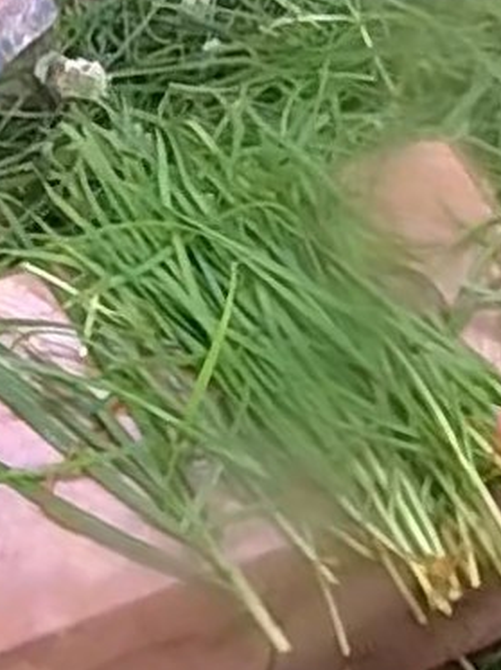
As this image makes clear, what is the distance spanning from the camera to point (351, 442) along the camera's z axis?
0.599 meters

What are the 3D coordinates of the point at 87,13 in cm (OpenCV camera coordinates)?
(-19.2, -37.8, 123.1)

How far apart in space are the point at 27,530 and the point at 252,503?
0.124 metres

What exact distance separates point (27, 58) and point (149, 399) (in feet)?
2.284

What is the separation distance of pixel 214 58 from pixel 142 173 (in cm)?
37.9

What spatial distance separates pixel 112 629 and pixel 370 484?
15.7 cm

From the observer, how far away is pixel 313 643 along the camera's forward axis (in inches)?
28.01

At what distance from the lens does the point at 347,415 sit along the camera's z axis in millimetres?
609

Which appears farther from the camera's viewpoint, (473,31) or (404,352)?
(473,31)

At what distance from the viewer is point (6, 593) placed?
592 millimetres

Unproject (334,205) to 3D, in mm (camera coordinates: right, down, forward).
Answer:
(53, -82, 688)

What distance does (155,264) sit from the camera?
2.203ft

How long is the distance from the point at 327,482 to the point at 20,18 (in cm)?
84.0

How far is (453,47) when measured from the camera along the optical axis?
0.944 m

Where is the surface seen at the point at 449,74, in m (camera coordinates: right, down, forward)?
(0.171, -0.223, 0.918)

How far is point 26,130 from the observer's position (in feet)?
3.783

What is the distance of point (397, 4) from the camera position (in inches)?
39.28

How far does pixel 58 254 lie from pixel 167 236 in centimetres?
7.5

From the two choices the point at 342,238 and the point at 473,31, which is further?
the point at 473,31

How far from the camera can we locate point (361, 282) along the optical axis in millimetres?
642
